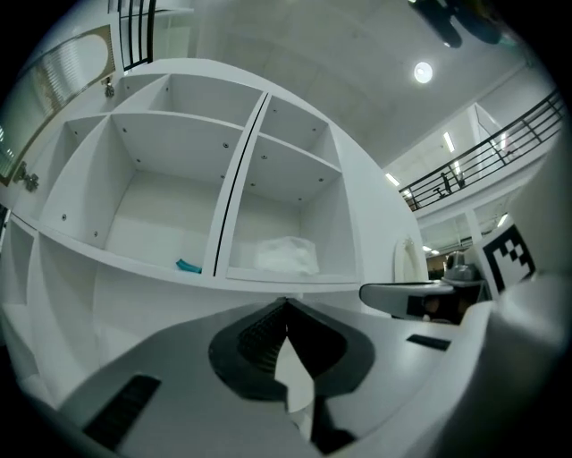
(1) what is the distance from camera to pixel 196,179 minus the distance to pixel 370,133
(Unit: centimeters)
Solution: -306.3
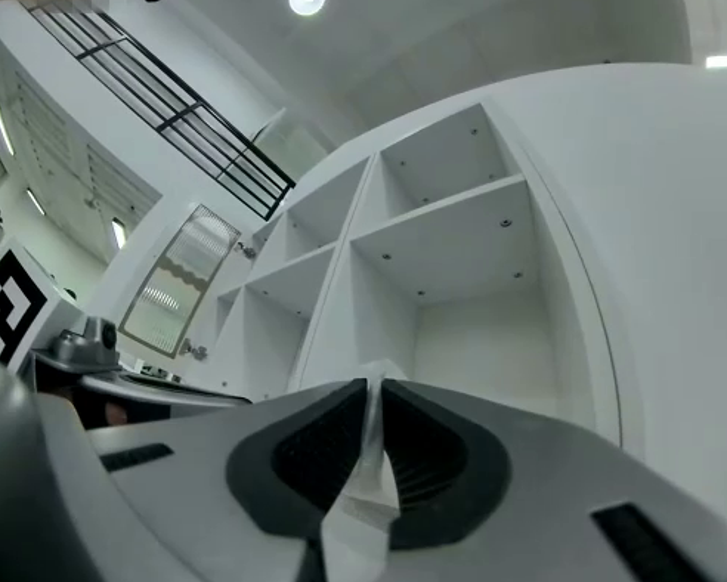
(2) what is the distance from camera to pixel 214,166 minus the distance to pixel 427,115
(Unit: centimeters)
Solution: 87.8
